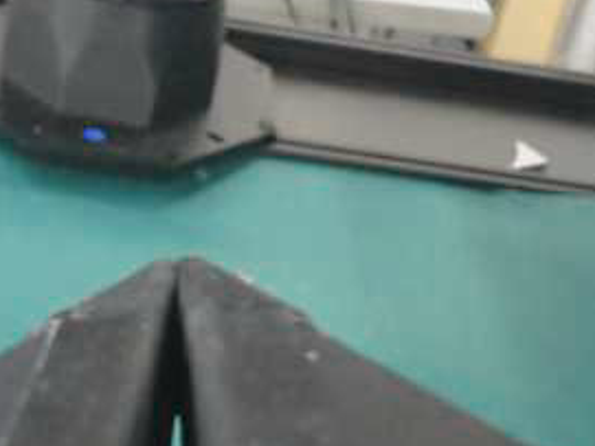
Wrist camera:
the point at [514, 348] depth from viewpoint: 69.7cm
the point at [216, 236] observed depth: 73.4cm
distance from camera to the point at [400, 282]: 73.1cm
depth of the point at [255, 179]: 79.9cm
